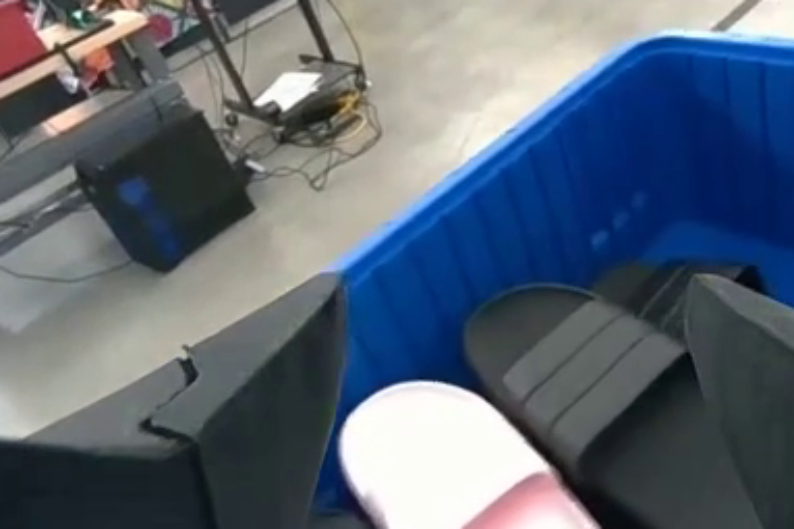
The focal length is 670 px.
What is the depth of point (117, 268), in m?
2.792
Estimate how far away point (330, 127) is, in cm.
329.4
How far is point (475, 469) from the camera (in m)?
0.390
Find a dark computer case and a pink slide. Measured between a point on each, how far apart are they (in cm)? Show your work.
Dark computer case: pixel (164, 185), depth ≈ 256.7 cm
Pink slide: pixel (459, 490), depth ≈ 38.1 cm
Offset across the image ≈ 113.5 cm
Depth offset = 256.7 - 38.1 = 218.6 cm
Straight-line distance = √(offset across the image² + depth offset²) = √(113.5² + 218.6²) = 246.3 cm
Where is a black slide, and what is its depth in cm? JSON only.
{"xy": [587, 376], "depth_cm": 41.4}
